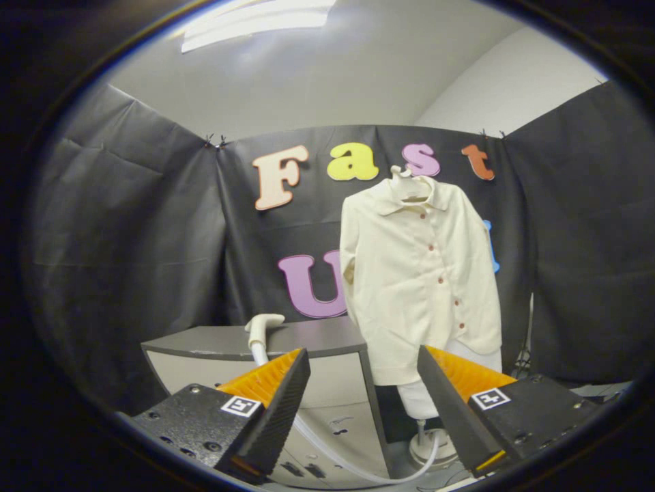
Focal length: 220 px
Looking at the surface at (x=265, y=145) and the soft shirt @ (x=417, y=273), the one further back is the surface at (x=265, y=145).
From the lens, the cabinet @ (x=209, y=342) is about 40.9 cm away.
The surface at (x=461, y=151) is farther from the camera than the surface at (x=384, y=314) by 47.1 cm.
The depth of the surface at (x=230, y=168) is 94.5 cm.
The z-distance from the camera to the surface at (x=344, y=178) is 92.1 cm.
The surface at (x=252, y=311) lies at a distance from the cabinet @ (x=209, y=342) of about 45.4 cm.
